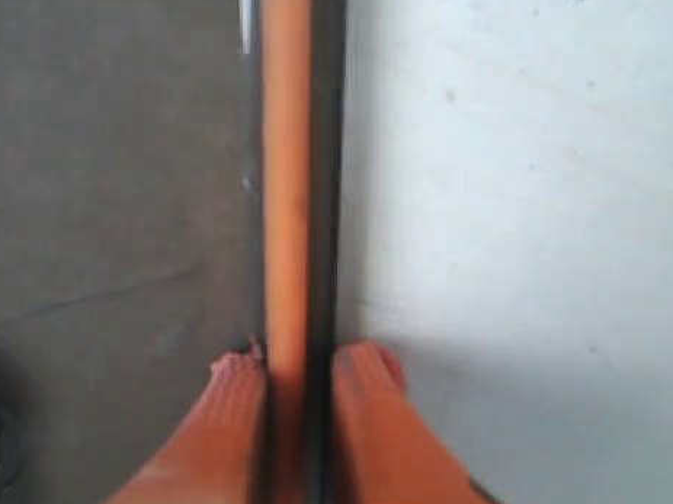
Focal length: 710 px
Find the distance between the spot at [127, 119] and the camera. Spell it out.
Eleven centimetres.
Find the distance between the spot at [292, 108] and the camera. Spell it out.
Nine centimetres.
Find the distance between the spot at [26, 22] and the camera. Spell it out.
Ten centimetres.
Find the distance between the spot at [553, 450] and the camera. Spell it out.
Fourteen centimetres.
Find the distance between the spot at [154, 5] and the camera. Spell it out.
Ten centimetres.
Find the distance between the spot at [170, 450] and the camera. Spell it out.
Eight centimetres.
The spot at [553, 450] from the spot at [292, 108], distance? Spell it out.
Nine centimetres.
